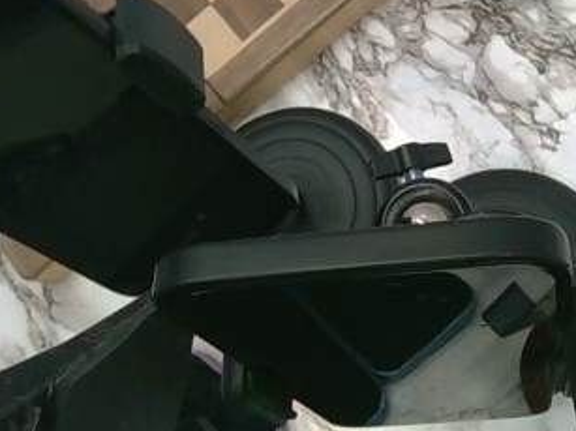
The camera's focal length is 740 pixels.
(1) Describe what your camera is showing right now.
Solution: Black equipment with frames and a small clamp knob fills much of the view, with round black bases behind it and part of a wooden board at the top, all over a pale veined surface.
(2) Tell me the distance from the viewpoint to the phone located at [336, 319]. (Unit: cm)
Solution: 14.8 cm
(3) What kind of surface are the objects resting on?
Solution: They are on a white surface with grey and brown marble-like veining.
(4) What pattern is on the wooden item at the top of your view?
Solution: It has a checkered pattern of light and dark wooden squares.
